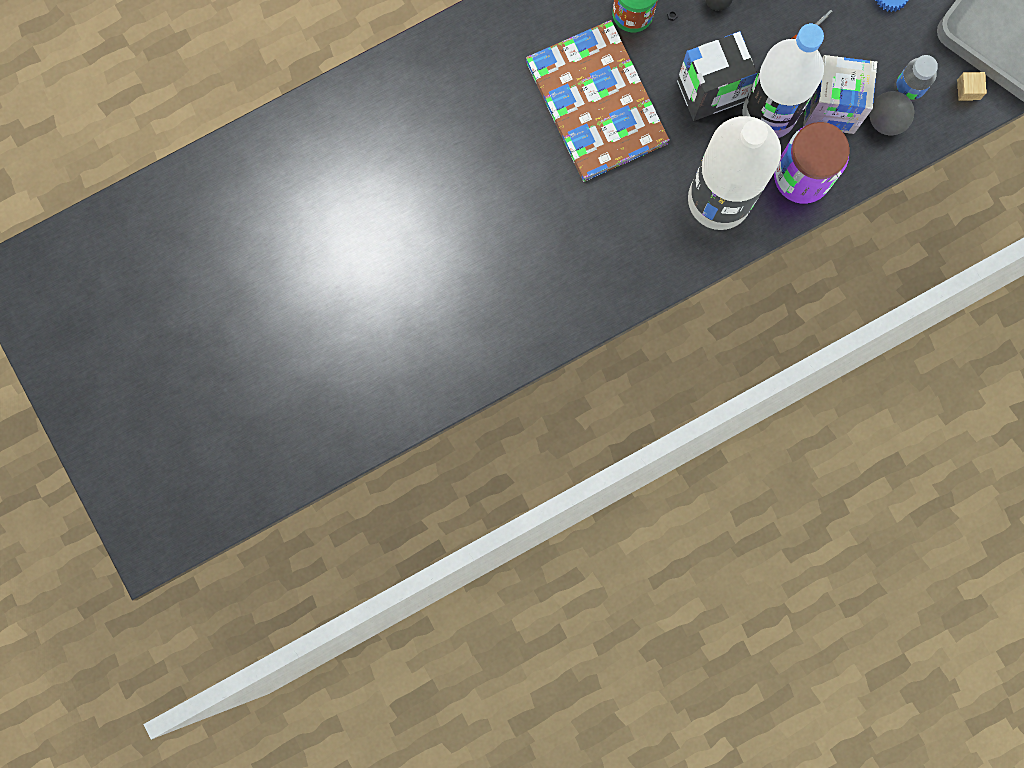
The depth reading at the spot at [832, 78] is 7ft.
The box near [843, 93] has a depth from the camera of 7ft.
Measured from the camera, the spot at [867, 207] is 10ft away.
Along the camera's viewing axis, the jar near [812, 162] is 7ft out.
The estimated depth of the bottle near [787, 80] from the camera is 7ft.
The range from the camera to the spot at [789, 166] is 7ft.
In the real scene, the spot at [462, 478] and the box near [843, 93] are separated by 4ft, point to point.
